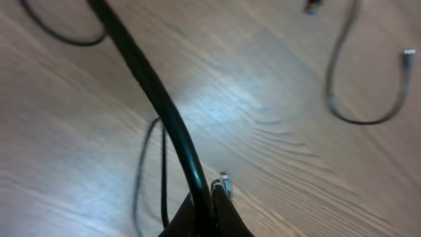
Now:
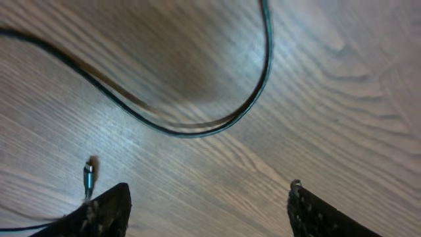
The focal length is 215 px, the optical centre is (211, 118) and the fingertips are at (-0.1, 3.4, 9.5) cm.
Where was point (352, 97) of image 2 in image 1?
[274, 133]
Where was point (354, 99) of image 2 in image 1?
[275, 135]
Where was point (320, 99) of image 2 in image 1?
[255, 136]
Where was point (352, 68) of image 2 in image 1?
[269, 117]
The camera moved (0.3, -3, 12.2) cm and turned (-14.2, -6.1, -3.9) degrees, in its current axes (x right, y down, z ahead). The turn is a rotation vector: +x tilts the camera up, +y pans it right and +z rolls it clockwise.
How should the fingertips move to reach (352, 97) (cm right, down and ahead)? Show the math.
Match in image 1: (274, 133)
Lens distortion: small
With the camera's turn undone = (274, 133) rotated by (14.2, 6.1, 3.9) degrees = (301, 84)
Disparity in x = 301 − 352 = -51 px
Pixels from centre = 301 − 211 = 90 px
Depth = (focal length × move right − pixels from centre × move ahead) / disparity = (215 × 0.3 − 90 × 12.2) / (-51) = (64.5 − 1098) / (-51) = -1033.5 / (-51) = 20.3 cm
Right of the camera ≈ 13.5 cm
Down from the camera ≈ -2.0 cm
Offset = (right, down, depth) − fingertips = (13.5, -2.0, 20.3) − (-0.1, 3.4, 9.5) = (13.6, -5.4, 10.8) cm
Between the fingers? no
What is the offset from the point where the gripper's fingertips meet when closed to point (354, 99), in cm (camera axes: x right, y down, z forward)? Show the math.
Match in image 1: (275, 135)
Lens distortion: small
With the camera's turn undone = (275, 135) rotated by (14.2, 6.1, 3.9) degrees = (302, 86)
Disparity in x = 302 − 354 = -52 px
Pixels from centre = 302 − 211 = 91 px
Depth = (focal length × move right − pixels from centre × move ahead) / disparity = (215 × 0.3 − 91 × 12.2) / (-52) = (64.5 − 1110.2) / (-52) = -1045.7 / (-52) = 20.1 cm
Right of the camera ≈ 13.6 cm
Down from the camera ≈ -1.8 cm
Offset = (right, down, depth) − fingertips = (13.6, -1.8, 20.1) − (-0.1, 3.4, 9.5) = (13.7, -5.2, 10.6) cm
Between the fingers? no
